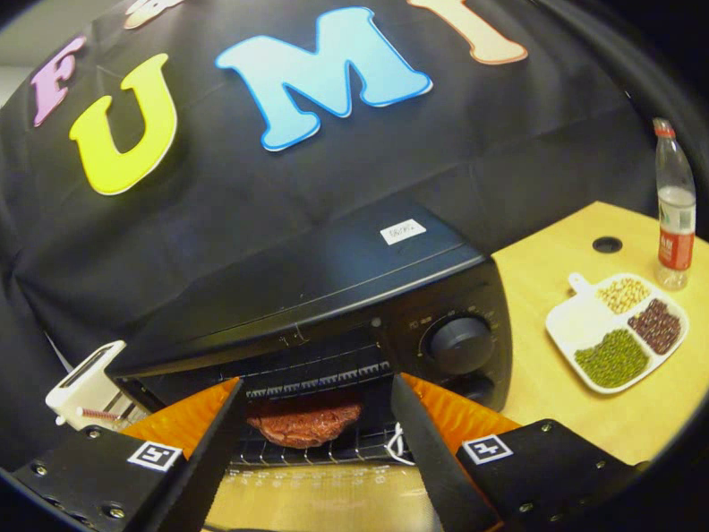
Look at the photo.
Of point (418, 305) and point (494, 133), which one is farther from the camera?
[A] point (494, 133)
[B] point (418, 305)
=> [A]
Point (457, 398) closer than point (314, 167)?
[A] No
[B] Yes
=> [B]
What's the camera's distance to point (286, 168)?
[A] 45.5 centimeters
[B] 84.7 centimeters
=> [A]
Let me check the distance from point (457, 398) to point (494, 133).
[A] 51.4 centimeters
[B] 24.9 centimeters
[C] 106.3 centimeters
=> [A]
From the camera, how far is point (74, 337)?
[A] 130.1 centimeters
[B] 79.9 centimeters
[C] 30.2 centimeters
[D] 49.1 centimeters
=> [D]
Find the depth of point (364, 191).
[A] 69.6 centimeters
[B] 46.7 centimeters
=> [B]
